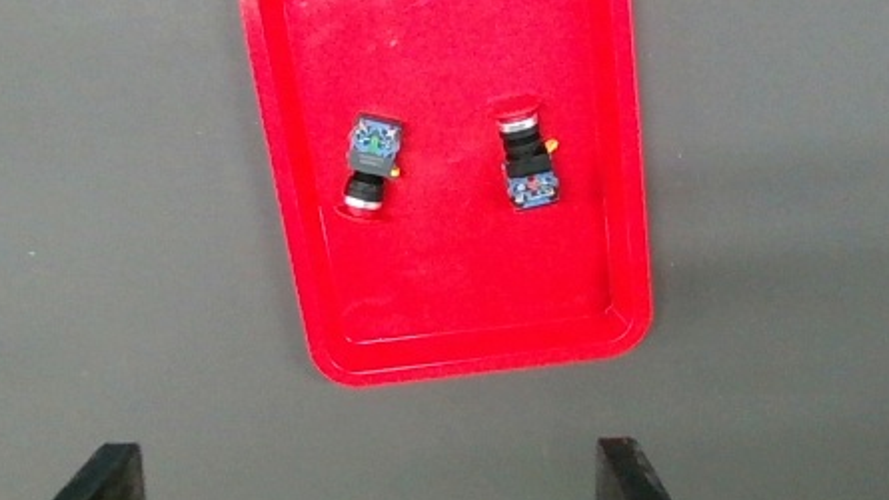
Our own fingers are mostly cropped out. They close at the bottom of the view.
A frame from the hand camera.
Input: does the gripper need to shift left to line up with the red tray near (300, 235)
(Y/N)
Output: Y
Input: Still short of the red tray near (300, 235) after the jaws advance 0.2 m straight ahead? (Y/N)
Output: Y
